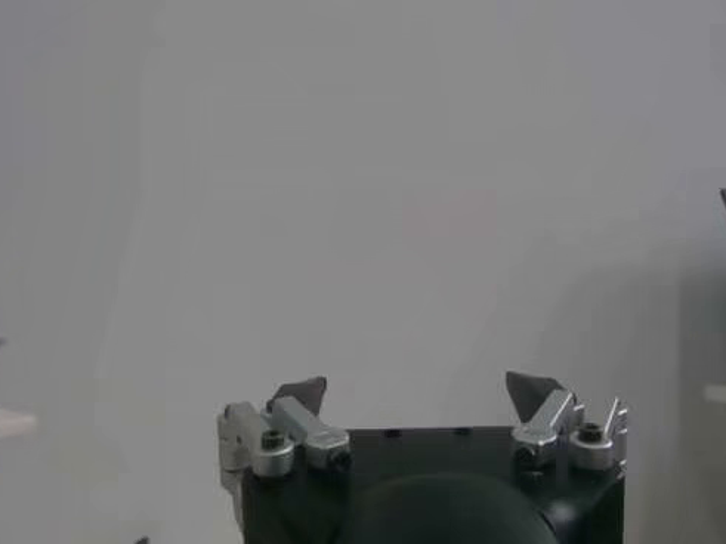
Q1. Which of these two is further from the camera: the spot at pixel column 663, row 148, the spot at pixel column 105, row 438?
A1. spot at pixel column 663, row 148

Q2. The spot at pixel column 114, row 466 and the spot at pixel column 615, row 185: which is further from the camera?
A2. spot at pixel column 615, row 185

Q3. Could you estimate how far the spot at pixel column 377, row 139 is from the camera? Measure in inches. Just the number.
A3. 21.3

